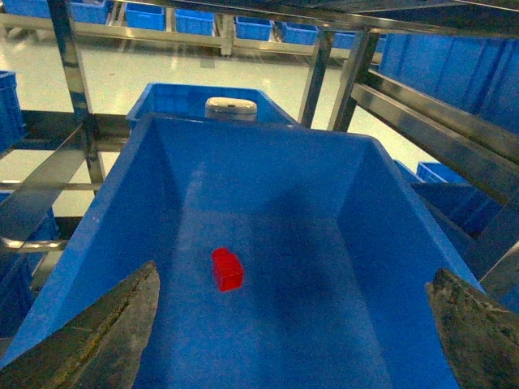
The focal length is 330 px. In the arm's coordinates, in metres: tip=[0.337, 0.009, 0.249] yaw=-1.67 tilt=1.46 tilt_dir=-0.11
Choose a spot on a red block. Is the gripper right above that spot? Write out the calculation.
Red block: pixel (228, 270)
Going straight down, the gripper lands: below the picture
Gap right in the picture ≈ -0.029 m
Gap up in the picture ≈ 0.234 m
Picture right, in the arm's axes = (cos(yaw), sin(yaw)) = (cos(-1.67), sin(-1.67)) = (-0.099, -0.995)
Picture up, in the arm's axes = (-sin(yaw), cos(yaw)) = (0.995, -0.099)
Move = gap right × picture right + gap up × picture up = -0.029 × (-0.099, -0.995) + 0.234 × (0.995, -0.099) = (0.236, 0.006) m
Goal = tip + move = (0.337, 0.009) + (0.236, 0.006) = (0.573, 0.015) m
Length of the move = √(0.236² + 0.006²) = 0.236 m
Lined up (within 0.02 m)? 0.236 ≥ 0.02, so no
